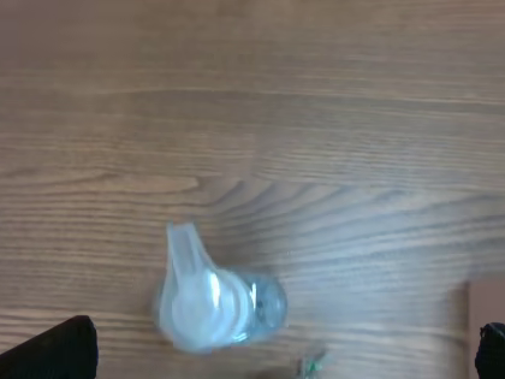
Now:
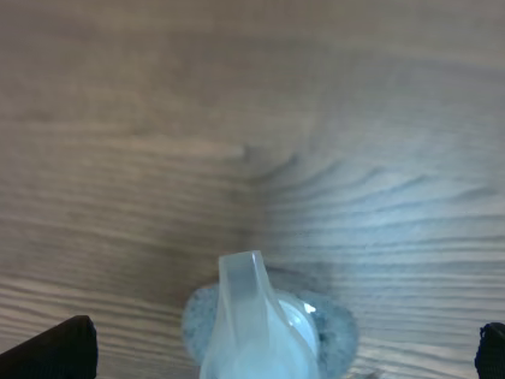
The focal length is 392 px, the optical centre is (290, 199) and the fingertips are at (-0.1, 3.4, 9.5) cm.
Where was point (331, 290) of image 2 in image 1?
[279, 286]
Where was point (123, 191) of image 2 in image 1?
[100, 225]
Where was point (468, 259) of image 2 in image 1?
[388, 248]
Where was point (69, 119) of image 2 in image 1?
[51, 170]
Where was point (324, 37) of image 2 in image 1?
[253, 87]
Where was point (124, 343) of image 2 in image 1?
[111, 353]
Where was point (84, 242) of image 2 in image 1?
[70, 270]
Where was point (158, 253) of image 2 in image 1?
[133, 272]
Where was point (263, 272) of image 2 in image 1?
[196, 238]
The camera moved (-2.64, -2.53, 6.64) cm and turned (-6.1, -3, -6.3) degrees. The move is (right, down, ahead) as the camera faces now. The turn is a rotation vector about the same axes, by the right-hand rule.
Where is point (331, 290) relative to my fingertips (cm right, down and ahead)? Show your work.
Same point in image 1: (279, 286)
Lens distortion: small
Corrected for the turn = (279, 286) rotated by (6.1, 3, 6.3) degrees = (292, 243)
Parallax in y = 243 - 290 = -47 px
Pixels from centre = 243 - 199 = 44 px
Depth = (focal length × move down - pixels from centre × move ahead) / parallax = (392 × (-2.53) - 44 × 6.64) / (-47) = (-991.76 - 292.16) / (-47) = -1283.92 / (-47) = 27.3 cm
Right of the camera = (x - centre x) × depth / focal length = (331 - 290) × 27.3 / 392 = 2.9 cm
Down from the camera = (y - centre y) × depth / focal length = (290 - 199) × 27.3 / 392 = 6.3 cm
From the fingertips = (right, down, depth) - fingertips = (2.9, 6.3, 27.3) - (-0.1, 3.4, 9.5) = (3.0, 2.9, 17.8) cm
Is that point where the fingertips would close? no
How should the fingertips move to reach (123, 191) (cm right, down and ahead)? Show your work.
Same point in image 1: (100, 225)
Lens distortion: small
Corrected for the turn = (100, 225) rotated by (6.1, 3, 6.3) degrees = (125, 164)
Parallax in y = 164 - 191 = -27 px
Pixels from centre = 164 - 199 = -35 px
Depth = (focal length × move down - pixels from centre × move ahead) / parallax = (392 × (-2.53) - (-35) × 6.64) / (-27) = (-991.76 - (-232.4)) / (-27) = -759.36 / (-27) = 28.1 cm
Right of the camera = (x - centre x) × depth / focal length = (123 - 290) × 28.1 / 392 = -12.0 cm
Down from the camera = (y - centre y) × depth / focal length = (191 - 199) × 28.1 / 392 = -0.6 cm
From the fingertips = (right, down, depth) - fingertips = (-12.0, -0.6, 28.1) - (-0.1, 3.4, 9.5) = (-11.9, -4.0, 18.6) cm
Is that point where the fingertips would close? no
